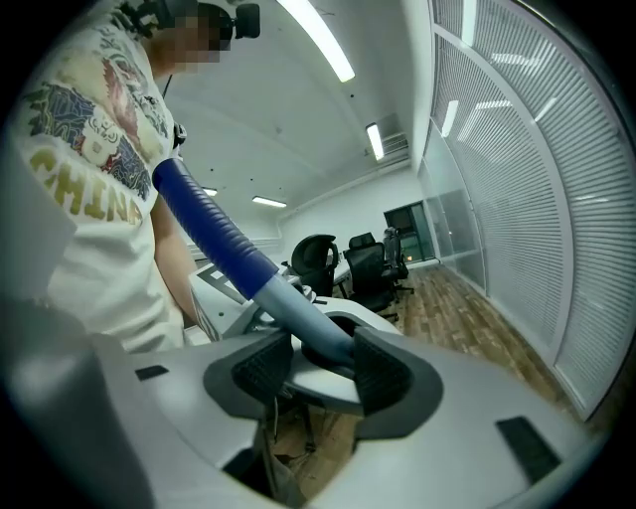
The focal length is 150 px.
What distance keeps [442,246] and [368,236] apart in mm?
2482

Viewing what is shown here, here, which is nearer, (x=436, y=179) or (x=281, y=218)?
(x=436, y=179)

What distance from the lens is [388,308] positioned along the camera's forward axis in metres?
2.13

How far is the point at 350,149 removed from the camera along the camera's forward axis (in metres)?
3.43

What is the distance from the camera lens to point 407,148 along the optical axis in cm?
302.8

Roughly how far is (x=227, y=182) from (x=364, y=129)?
3.54 metres

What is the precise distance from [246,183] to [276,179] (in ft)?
2.70

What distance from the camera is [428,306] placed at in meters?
1.76

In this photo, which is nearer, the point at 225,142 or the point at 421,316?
the point at 421,316

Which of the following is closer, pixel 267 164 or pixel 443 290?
pixel 443 290

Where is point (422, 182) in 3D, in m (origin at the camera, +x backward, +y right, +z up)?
(-3.033, 2.481, 1.771)

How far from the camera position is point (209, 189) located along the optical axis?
241.4cm

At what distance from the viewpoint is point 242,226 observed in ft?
13.73

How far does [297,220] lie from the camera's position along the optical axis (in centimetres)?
529.7

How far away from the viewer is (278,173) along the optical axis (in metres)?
3.65

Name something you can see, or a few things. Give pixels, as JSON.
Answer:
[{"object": "handle", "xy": [289, 297]}]

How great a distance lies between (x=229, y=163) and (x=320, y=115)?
2.12m

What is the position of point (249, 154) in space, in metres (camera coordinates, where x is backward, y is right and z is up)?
(-2.676, -1.500, 2.141)
